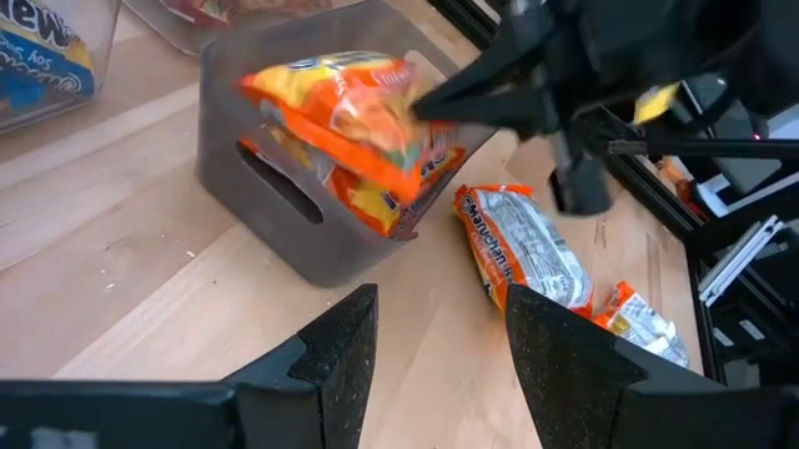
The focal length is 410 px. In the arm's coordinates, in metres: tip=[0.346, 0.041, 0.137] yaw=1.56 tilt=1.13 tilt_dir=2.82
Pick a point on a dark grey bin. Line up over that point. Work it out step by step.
Dark grey bin: pixel (297, 218)
Where the gripper would land: (268, 418)
Error right in the image ≈ -0.019 m (as if seen from straight overhead; perspective puts the point's pixel right of the landing spot)
Error up in the image ≈ 0.087 m
Image right, in the arm's axes = (cos(yaw), sin(yaw)) = (cos(1.56), sin(1.56)) = (0.011, 1.000)
Image up, in the arm's axes = (-sin(yaw), cos(yaw)) = (-1.000, 0.011)
Move = error right × image right + error up × image up = -0.019 × (0.011, 1.000) + 0.087 × (-1.000, 0.011) = (-0.087, -0.018) m
Target = tip + move = (0.346, 0.041) + (-0.087, -0.018) = (0.259, 0.023) m
Length of the move = √((-0.087)² + (-0.018)²) = 0.089 m
Already lined up (within 0.02 m)? 0.089 ≥ 0.02, so no
